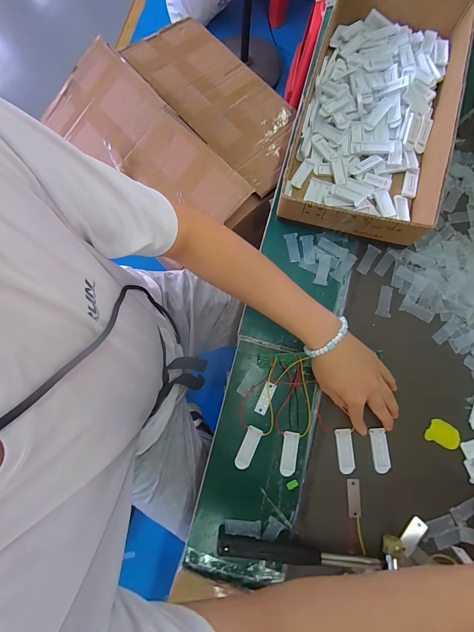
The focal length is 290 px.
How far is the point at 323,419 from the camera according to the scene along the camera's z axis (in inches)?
16.99

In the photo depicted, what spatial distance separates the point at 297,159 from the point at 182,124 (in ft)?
1.154

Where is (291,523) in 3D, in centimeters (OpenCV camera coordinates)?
(7.3, 27.6, 41.5)

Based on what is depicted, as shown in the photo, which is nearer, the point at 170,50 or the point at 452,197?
the point at 452,197

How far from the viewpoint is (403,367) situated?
0.446 m

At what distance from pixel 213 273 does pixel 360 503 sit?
1.216 ft

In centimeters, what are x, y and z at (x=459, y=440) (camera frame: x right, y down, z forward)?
(31.1, 17.1, 42.8)

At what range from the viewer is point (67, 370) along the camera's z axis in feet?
0.707

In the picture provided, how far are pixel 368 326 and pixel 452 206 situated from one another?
247 mm

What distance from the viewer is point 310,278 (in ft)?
1.511

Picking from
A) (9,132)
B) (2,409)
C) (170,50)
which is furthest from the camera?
(170,50)

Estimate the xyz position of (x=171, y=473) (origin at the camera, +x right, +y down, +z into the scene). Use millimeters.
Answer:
(-121, 285, 552)

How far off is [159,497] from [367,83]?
0.814 metres

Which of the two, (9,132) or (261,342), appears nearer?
(9,132)

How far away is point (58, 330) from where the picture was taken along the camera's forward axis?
8.25 inches

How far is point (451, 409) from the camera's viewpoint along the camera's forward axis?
436 mm

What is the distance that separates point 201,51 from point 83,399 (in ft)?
3.204

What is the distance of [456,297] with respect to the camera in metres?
0.443

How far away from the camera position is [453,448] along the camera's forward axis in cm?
42.9

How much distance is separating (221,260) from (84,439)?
22.8 centimetres

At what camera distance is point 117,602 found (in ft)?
0.759

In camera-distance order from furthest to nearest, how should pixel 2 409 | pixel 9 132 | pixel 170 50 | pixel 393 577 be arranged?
1. pixel 170 50
2. pixel 393 577
3. pixel 9 132
4. pixel 2 409

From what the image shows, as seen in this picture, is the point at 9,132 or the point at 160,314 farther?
the point at 160,314
